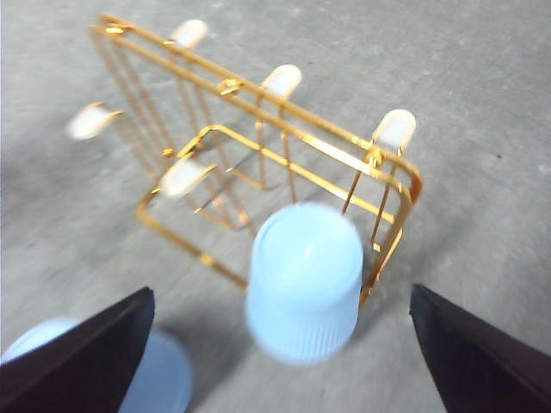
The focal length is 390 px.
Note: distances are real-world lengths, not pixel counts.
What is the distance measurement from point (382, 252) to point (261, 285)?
3.63 inches

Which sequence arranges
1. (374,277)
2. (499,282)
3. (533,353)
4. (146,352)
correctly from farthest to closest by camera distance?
(499,282) → (374,277) → (146,352) → (533,353)

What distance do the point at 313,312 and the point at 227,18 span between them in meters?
0.426

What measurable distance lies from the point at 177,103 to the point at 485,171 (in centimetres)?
32.7

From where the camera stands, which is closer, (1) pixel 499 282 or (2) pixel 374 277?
(2) pixel 374 277

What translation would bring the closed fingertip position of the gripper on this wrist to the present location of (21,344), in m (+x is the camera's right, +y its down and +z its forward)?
(-0.130, 0.039, 0.069)

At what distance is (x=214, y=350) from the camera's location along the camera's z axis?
1.045ft

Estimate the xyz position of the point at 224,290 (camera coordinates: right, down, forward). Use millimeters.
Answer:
(-51, 75, 340)

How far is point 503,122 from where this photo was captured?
15.31 inches

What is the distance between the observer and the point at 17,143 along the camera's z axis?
43.1 cm

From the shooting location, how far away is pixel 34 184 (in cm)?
40.5

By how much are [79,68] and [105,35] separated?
277 mm

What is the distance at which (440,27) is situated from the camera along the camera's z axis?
451 millimetres

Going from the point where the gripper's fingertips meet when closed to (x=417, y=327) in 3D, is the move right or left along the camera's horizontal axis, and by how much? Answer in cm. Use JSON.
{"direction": "right", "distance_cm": 3.9}

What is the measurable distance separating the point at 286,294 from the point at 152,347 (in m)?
0.157

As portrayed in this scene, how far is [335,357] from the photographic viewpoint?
0.308 metres

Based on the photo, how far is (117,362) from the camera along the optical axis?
0.328 feet

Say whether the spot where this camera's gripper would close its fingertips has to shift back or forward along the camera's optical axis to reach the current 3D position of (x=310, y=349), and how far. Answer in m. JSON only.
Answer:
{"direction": "forward", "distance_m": 0.116}

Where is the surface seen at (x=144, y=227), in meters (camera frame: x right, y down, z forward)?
(-0.132, 0.021, 0.373)

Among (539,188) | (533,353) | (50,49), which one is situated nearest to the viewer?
(533,353)

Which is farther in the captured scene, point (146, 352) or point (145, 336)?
point (146, 352)

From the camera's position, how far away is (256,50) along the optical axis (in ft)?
1.517

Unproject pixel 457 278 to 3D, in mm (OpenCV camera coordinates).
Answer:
(147, 61, 327)

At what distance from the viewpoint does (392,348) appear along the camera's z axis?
12.10 inches

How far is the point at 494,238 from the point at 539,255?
3.7cm

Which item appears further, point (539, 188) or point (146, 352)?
point (539, 188)

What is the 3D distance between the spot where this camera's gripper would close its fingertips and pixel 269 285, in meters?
0.069
